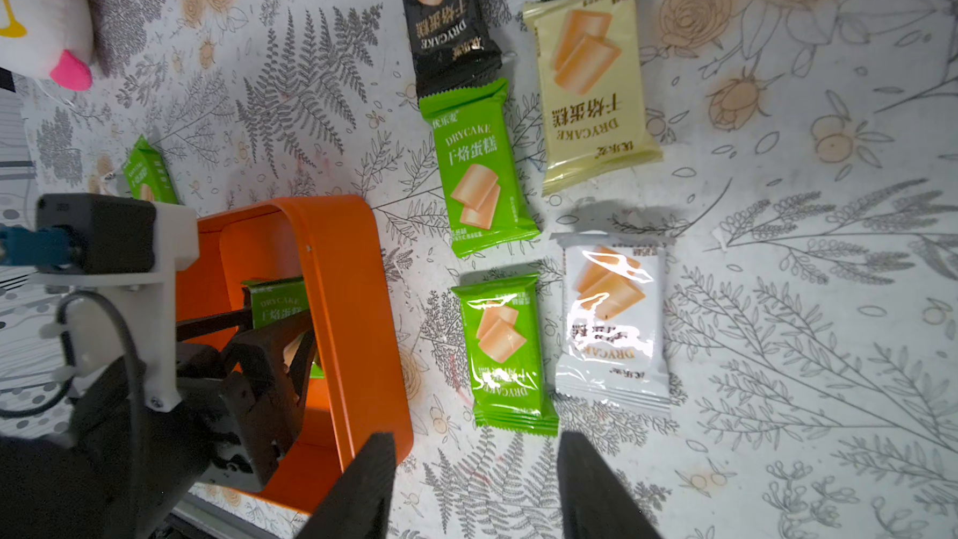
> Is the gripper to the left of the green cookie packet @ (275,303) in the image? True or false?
false
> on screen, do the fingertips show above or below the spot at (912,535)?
The fingertips appear above the spot at (912,535) in the frame.
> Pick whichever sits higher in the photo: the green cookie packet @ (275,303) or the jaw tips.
In the photo, the green cookie packet @ (275,303) appears higher than the jaw tips.
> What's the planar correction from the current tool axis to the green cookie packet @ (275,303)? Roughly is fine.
Move 14 centimeters to the left and 6 centimeters down.
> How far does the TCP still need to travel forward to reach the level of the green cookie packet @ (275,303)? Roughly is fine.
Looks like 15 centimeters.
